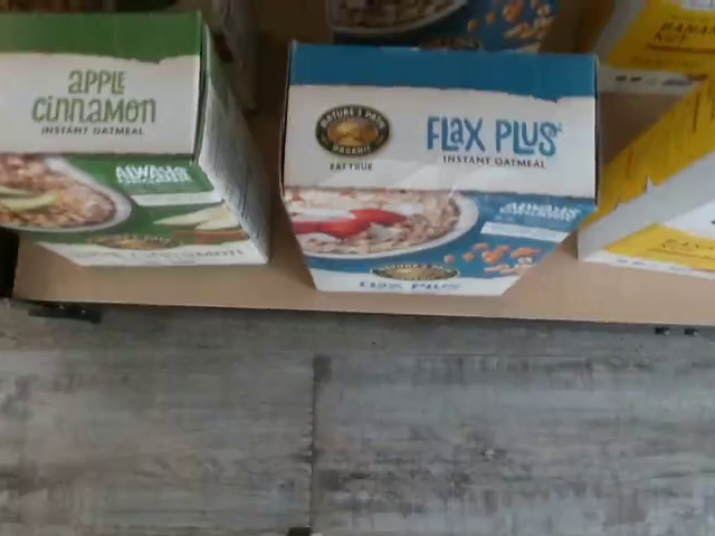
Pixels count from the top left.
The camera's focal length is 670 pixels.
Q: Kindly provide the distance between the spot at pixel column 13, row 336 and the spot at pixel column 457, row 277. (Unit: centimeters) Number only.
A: 36.9
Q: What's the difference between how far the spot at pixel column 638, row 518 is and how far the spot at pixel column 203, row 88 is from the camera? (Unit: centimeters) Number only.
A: 24.0
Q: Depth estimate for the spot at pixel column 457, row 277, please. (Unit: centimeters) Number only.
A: 38.4
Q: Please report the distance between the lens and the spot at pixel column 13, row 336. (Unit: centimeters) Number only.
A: 53.8
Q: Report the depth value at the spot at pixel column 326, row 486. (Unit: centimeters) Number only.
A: 51.9
